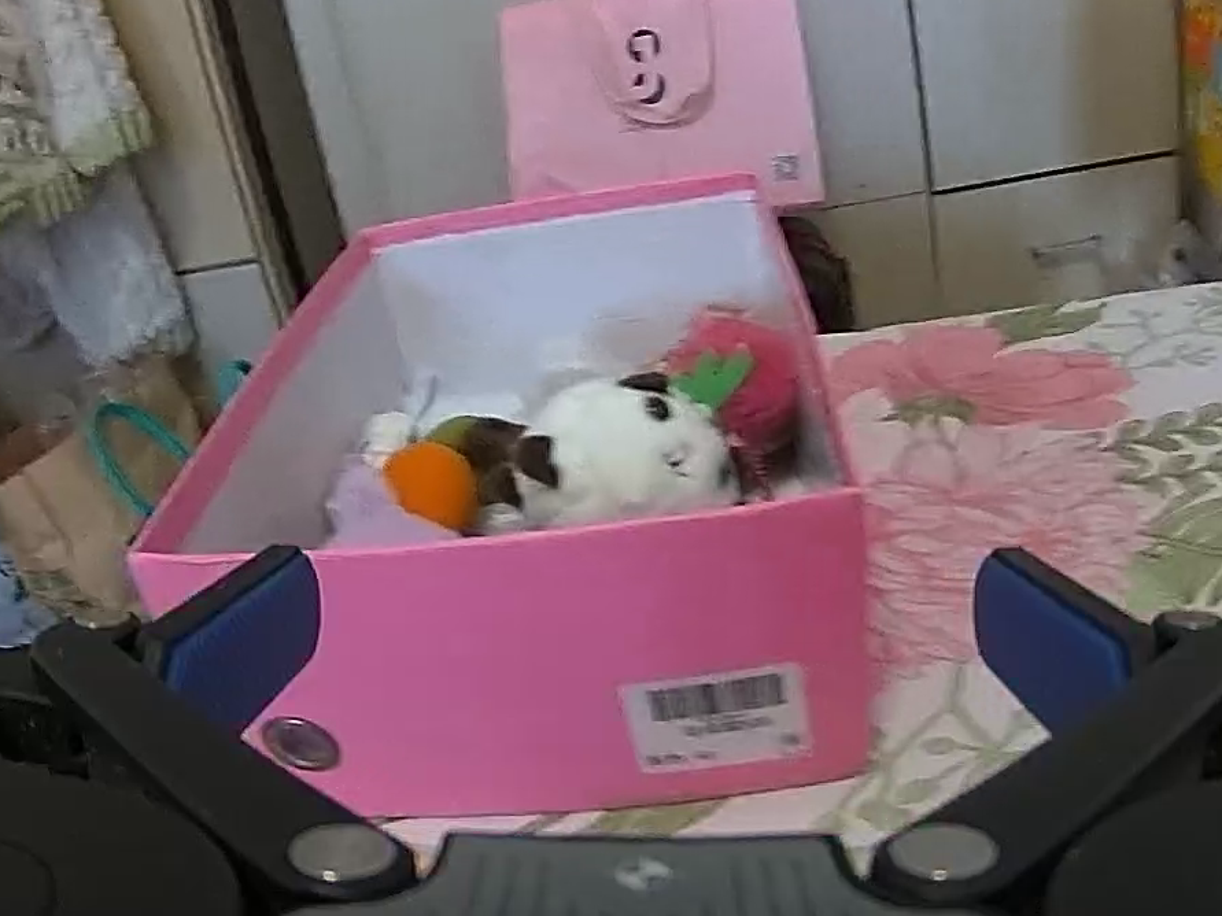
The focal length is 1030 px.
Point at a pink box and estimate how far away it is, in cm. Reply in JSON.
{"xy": [490, 673], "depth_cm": 26.8}
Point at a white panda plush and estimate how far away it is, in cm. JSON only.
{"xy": [605, 451], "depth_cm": 34.4}
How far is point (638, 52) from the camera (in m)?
1.040
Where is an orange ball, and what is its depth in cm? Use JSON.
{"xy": [429, 476], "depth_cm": 38.7}
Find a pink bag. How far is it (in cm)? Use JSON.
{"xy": [665, 80], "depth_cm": 103.4}
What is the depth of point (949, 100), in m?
1.154
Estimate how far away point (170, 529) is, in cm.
28.6
